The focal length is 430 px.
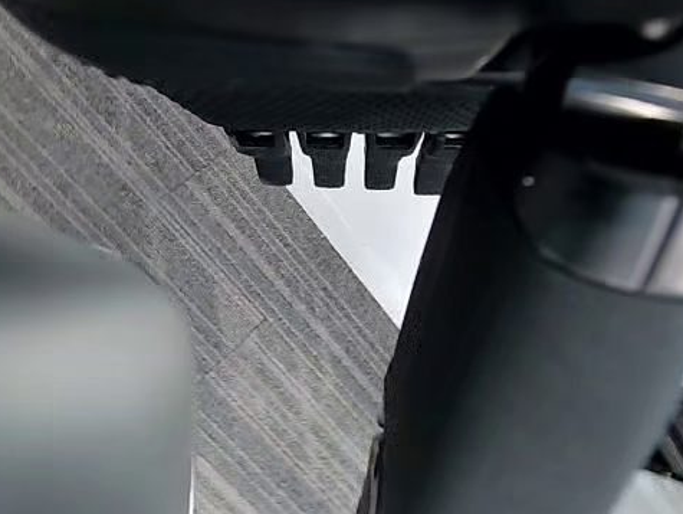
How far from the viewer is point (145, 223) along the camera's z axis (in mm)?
576

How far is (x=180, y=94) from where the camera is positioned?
0.066 m

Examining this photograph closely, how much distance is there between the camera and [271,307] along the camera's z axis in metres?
0.631

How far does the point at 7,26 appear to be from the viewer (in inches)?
21.02

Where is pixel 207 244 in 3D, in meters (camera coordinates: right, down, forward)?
(-0.186, -0.019, 0.604)

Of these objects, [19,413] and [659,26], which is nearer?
[659,26]

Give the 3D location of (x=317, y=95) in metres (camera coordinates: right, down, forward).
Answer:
(-0.004, -0.025, 0.067)

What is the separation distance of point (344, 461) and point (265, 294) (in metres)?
0.285

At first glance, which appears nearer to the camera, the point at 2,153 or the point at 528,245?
the point at 528,245

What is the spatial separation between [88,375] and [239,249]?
450mm

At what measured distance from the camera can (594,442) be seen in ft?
0.157

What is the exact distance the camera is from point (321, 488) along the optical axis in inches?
25.26

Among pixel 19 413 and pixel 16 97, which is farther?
pixel 16 97

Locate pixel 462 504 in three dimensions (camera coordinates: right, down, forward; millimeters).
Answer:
(15, 31, 54)

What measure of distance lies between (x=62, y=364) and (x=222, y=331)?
455 millimetres

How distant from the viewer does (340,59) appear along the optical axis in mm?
49

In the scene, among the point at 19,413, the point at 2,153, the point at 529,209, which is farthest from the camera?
the point at 2,153

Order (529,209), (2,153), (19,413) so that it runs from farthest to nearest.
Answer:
1. (2,153)
2. (19,413)
3. (529,209)

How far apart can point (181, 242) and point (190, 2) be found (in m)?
0.583

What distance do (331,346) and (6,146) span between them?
494 mm

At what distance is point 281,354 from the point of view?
633mm

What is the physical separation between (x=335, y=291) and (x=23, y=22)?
62.4 cm

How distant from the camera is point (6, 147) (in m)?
0.527
